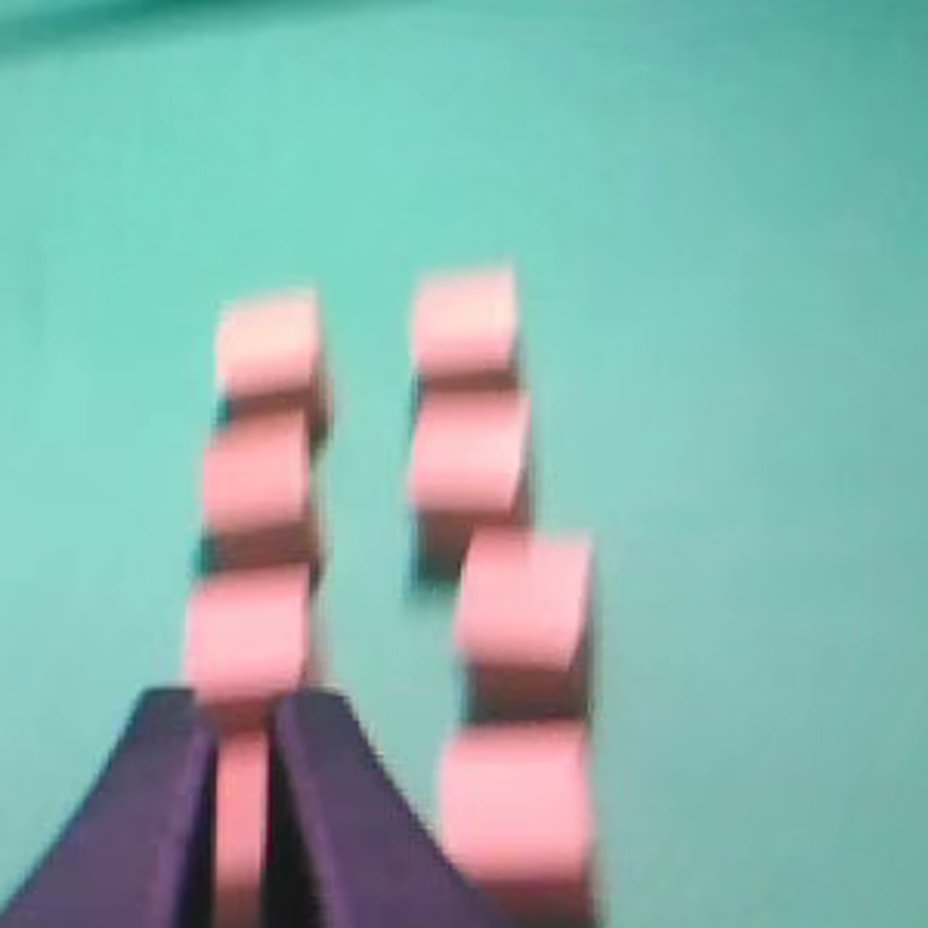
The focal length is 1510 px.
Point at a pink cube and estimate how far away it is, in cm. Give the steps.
Pixel: (527, 583)
Opposite edges: (522, 533), (522, 716)
Size in the image = 716 - 533 = 183 px
True size ≈ 4.5 cm
Depth = focal length × true size / size in the image = 1510 × 4.5 / 183 = 37.1 cm
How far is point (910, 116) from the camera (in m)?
0.52
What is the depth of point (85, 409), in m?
0.49
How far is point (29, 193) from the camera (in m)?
0.60
